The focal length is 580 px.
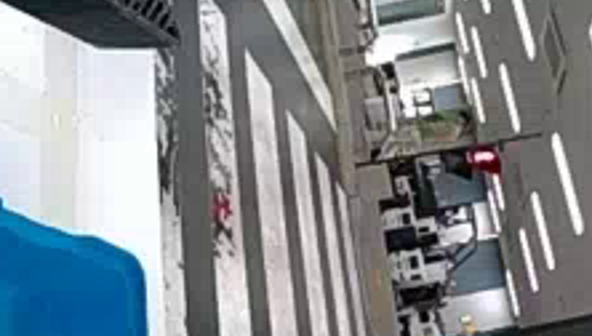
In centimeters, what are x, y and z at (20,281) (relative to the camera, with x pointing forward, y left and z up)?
(48.0, 20.9, -8.9)

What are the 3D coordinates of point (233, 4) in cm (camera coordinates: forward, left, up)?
(409.2, 39.7, 110.1)

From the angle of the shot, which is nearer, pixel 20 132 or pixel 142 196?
pixel 20 132

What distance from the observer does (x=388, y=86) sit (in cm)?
795.2

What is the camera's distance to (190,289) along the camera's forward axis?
2527 mm

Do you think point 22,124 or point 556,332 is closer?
point 22,124

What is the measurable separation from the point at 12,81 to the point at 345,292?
5.50m

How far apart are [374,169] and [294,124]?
2.57 m

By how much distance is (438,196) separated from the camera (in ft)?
27.14

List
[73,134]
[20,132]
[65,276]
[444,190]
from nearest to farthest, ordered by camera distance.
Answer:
[65,276]
[20,132]
[73,134]
[444,190]

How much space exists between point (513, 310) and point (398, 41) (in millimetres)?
4283

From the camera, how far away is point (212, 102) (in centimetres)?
328.2

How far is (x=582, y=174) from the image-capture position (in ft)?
19.01

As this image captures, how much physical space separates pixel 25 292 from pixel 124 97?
0.30 m

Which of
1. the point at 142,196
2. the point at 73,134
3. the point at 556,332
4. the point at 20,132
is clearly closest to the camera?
the point at 20,132

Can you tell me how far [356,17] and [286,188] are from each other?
455.3 cm

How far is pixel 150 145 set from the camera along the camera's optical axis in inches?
29.92

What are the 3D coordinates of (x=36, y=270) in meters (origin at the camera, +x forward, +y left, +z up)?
(0.470, 0.193, -0.079)

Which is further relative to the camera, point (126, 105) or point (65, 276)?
point (126, 105)

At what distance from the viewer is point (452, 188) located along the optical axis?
824.2 centimetres

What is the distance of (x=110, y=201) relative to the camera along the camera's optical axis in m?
0.65

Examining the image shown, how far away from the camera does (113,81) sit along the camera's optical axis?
2.324ft

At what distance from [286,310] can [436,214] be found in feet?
16.43
